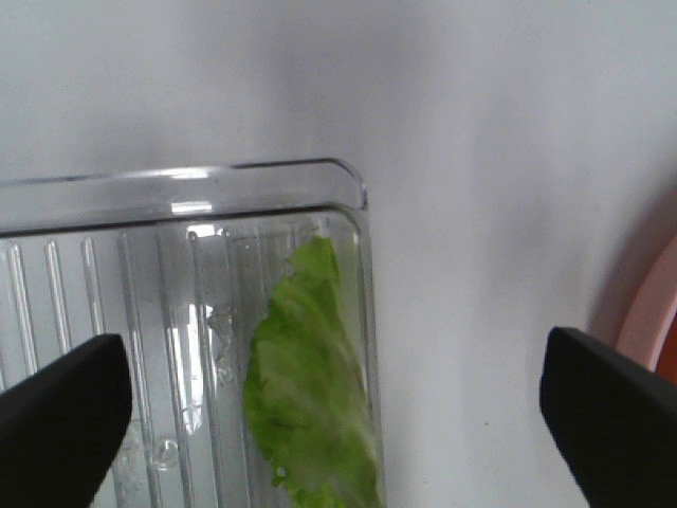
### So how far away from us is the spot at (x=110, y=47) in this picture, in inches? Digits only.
6.5

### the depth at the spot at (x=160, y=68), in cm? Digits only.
16.9

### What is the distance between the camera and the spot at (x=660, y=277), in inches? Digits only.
7.1

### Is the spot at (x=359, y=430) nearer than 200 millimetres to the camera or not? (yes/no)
yes

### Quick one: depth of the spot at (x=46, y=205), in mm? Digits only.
168

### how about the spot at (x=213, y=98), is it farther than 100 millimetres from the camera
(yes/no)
yes

